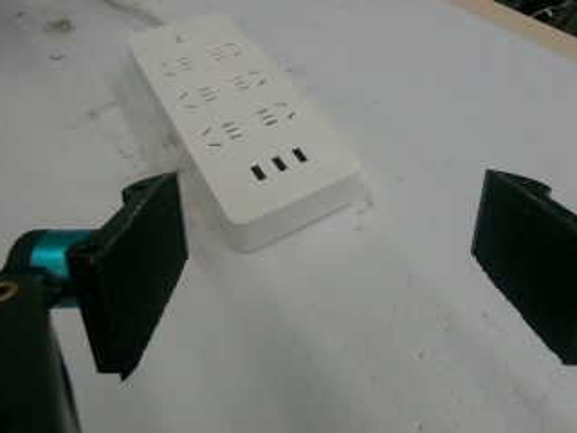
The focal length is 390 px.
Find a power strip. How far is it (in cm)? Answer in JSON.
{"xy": [276, 168], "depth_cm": 22.7}
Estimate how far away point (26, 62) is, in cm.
34.0
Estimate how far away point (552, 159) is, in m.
0.27
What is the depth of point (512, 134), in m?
0.29
